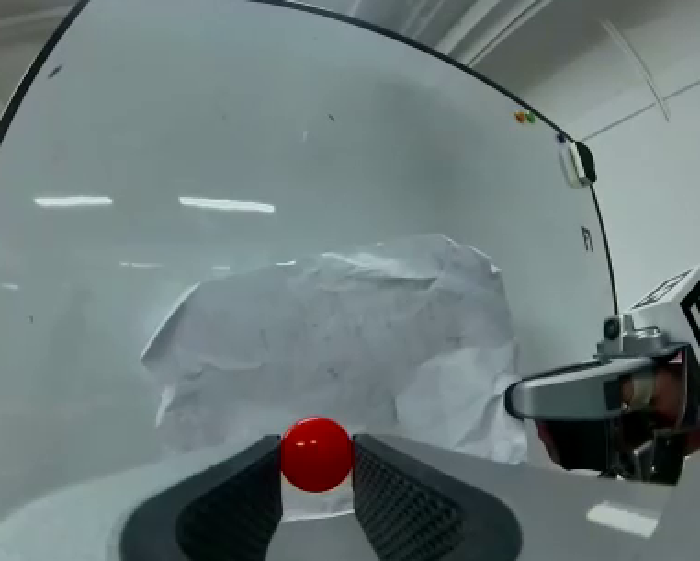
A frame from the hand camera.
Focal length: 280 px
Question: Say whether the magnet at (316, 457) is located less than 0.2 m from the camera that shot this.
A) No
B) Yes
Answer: B

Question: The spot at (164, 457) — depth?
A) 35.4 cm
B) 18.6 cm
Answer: B

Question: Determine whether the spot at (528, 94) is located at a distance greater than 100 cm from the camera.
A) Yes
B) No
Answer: A

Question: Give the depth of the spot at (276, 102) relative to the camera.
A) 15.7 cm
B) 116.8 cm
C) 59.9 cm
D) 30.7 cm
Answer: D

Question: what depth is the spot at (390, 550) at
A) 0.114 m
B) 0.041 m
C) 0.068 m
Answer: C

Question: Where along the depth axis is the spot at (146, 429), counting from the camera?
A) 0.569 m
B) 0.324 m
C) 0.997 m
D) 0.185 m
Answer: D

